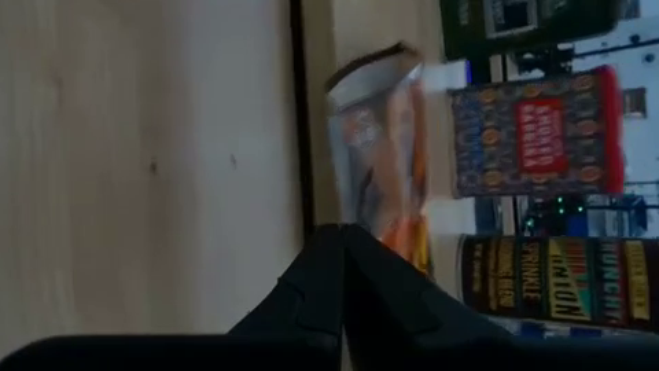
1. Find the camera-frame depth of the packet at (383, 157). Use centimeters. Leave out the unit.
13.4
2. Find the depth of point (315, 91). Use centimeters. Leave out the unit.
14.5
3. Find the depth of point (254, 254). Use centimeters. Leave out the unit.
32.8
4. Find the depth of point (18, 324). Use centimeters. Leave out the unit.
18.2
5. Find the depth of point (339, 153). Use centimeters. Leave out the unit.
13.2
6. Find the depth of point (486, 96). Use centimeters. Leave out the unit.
24.6
